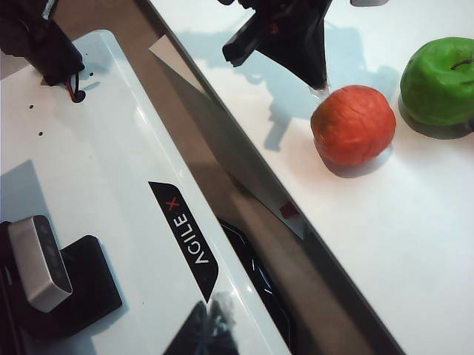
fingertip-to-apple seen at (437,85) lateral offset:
17.4cm to the right
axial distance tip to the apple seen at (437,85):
23.2cm
